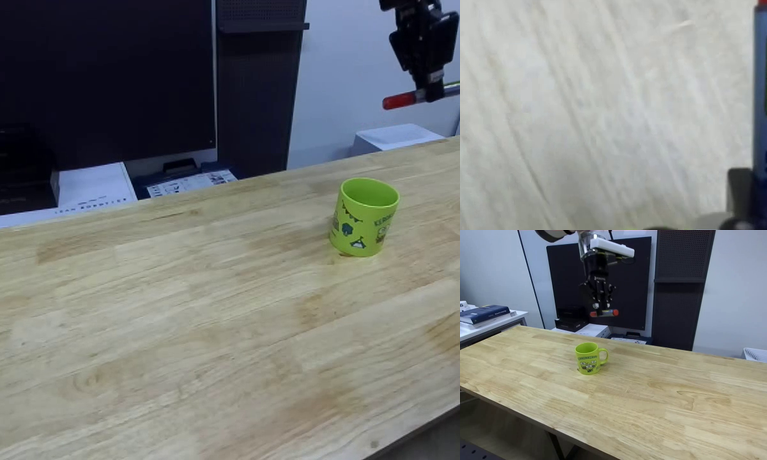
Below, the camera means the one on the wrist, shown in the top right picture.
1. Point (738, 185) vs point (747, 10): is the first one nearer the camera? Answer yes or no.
yes
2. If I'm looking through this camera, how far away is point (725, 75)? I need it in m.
0.398 meters
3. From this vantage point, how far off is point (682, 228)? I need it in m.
0.382 meters
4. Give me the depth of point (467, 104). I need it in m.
0.374 meters
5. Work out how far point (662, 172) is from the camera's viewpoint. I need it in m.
0.384 meters
